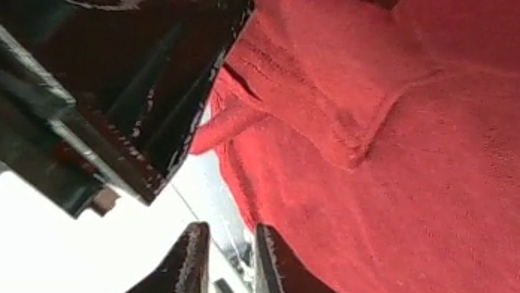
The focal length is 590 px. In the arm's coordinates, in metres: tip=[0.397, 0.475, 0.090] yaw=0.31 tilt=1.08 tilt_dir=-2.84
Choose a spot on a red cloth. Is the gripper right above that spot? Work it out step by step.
Red cloth: at (462, 94)
Going straight down, the gripper lands at: (442, 131)
Gap right in the picture ≈ 0.002 m
Gap up in the picture ≈ 0.017 m
Picture right, in the arm's axes = (cos(yaw), sin(yaw)) = (cos(0.31), sin(0.31)) = (0.952, 0.305)
Picture up, in the arm's axes = (-sin(yaw), cos(yaw)) = (-0.305, 0.952)
Move = gap right * picture right + gap up * picture up = 0.002 * (0.952, 0.305) + 0.017 * (-0.305, 0.952) = (-0.003, 0.017) m
New position = tip + move = (0.397, 0.475) + (-0.003, 0.017) = (0.394, 0.492) m
Distance to move = sqrt((-0.003)^2 + 0.017^2) = 0.017 m
Lined up (within 0.02 m)? 0.017 < 0.02, so yes
